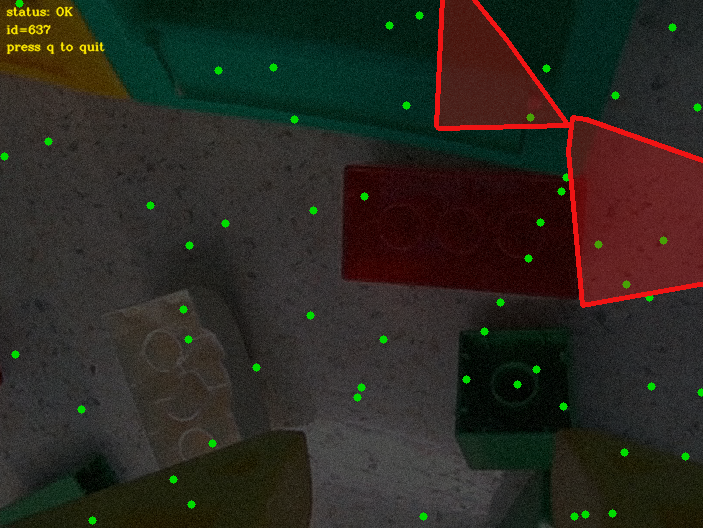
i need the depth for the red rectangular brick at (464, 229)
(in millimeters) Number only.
178
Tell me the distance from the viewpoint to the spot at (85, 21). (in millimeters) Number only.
160
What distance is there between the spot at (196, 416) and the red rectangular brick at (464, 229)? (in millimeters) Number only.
101
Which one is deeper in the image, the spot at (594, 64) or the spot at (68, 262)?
spot at (68, 262)
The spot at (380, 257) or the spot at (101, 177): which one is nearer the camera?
spot at (380, 257)
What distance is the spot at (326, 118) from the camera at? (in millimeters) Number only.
169
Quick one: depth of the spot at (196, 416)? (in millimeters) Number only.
214
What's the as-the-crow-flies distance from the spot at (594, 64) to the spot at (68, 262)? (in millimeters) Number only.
189
